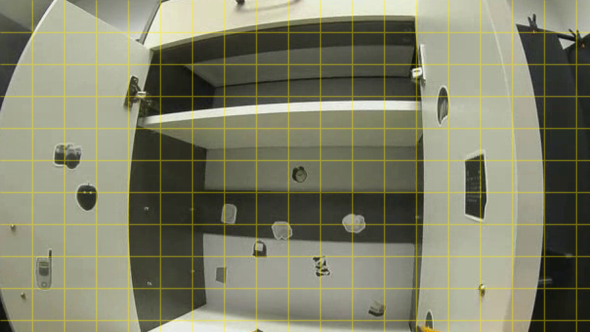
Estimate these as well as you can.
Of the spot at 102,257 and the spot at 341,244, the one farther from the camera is the spot at 341,244.
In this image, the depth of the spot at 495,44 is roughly 107 millimetres.
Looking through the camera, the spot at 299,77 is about 588 millimetres away.
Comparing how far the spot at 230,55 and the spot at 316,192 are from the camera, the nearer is the spot at 230,55.
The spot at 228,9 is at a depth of 423 millimetres.
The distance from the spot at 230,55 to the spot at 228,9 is 94 millimetres.
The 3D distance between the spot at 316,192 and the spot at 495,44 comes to 489 millimetres.
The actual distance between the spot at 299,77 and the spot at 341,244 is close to 371 millimetres.
